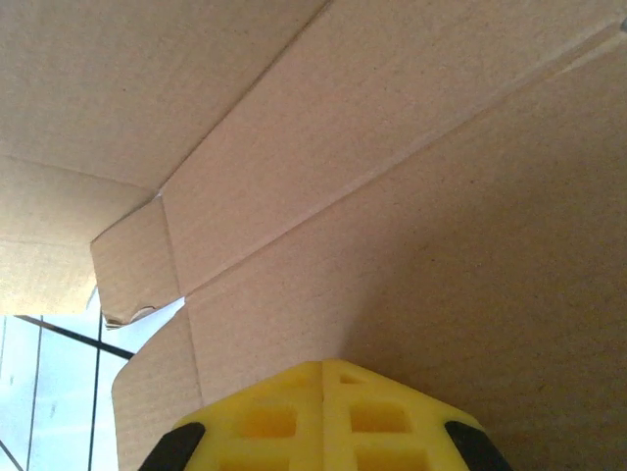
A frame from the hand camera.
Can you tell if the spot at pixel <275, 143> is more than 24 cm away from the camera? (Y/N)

N

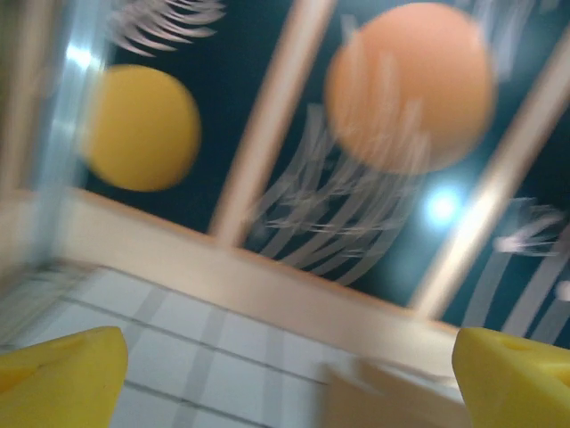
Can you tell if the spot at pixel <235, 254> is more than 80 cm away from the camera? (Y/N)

N

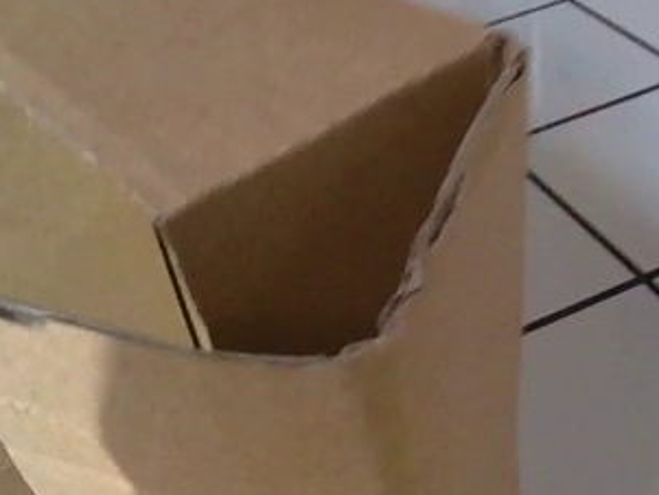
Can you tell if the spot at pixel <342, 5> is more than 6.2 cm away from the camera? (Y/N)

Y

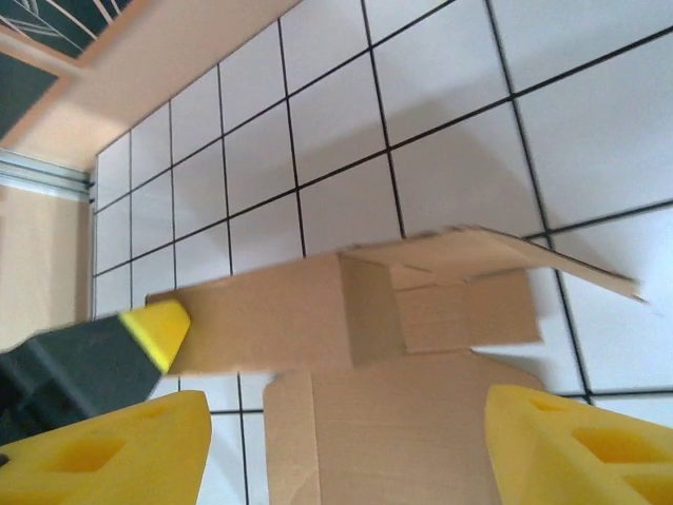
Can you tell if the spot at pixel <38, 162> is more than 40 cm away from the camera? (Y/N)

Y

